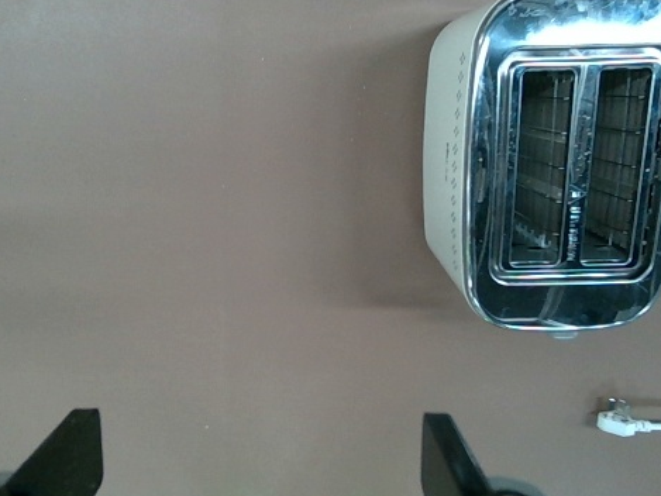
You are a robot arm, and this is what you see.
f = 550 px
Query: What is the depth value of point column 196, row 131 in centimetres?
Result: 54.6 cm from the camera.
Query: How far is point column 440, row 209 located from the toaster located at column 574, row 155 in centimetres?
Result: Roughly 11.9 cm.
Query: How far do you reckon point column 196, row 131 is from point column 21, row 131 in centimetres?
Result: About 18.1 cm, straight-line.
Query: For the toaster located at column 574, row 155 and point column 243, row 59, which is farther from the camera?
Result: Point column 243, row 59, by depth.
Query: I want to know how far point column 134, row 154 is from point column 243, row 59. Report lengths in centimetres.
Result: Around 14.8 cm, point to point.
